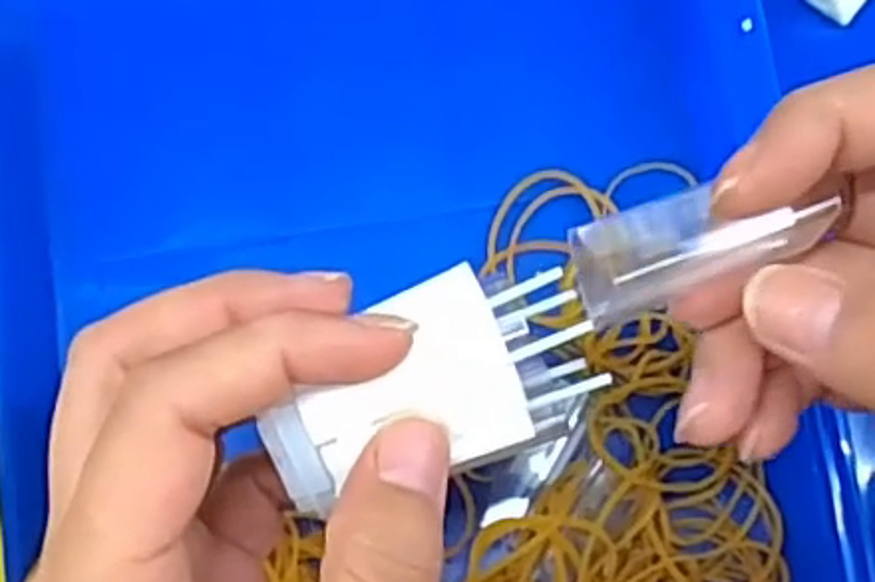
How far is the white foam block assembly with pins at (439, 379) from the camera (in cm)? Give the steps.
Opposite edges: (261, 442), (592, 324)
Actual size ≈ 7.6 cm
Size in the image = sqrt((592 - 261)^2 + (442 - 324)^2) = 351 px
Focal length ≈ 1100 px
Distance from the camera = focal length * actual size / size in the image = 1100 * 7.6 / 351 = 23.8 cm
